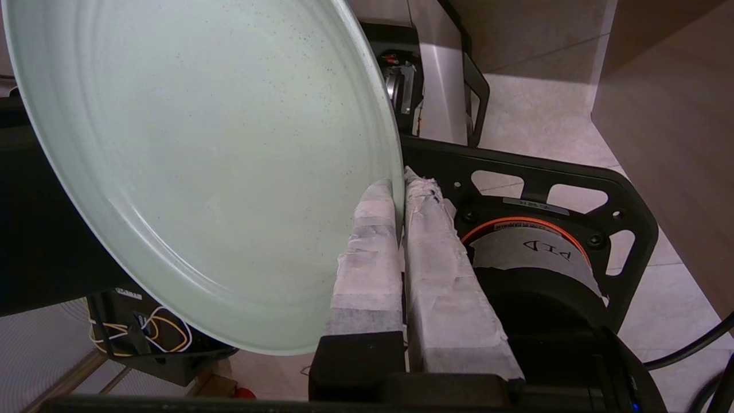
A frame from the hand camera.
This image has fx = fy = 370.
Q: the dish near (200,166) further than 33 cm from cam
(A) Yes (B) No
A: B
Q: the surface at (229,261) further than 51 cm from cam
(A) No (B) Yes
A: A
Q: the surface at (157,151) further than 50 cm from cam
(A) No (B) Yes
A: A
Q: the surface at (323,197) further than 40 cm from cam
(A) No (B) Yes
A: A
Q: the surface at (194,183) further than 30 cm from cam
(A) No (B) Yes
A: A
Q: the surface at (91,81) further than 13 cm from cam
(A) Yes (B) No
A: A
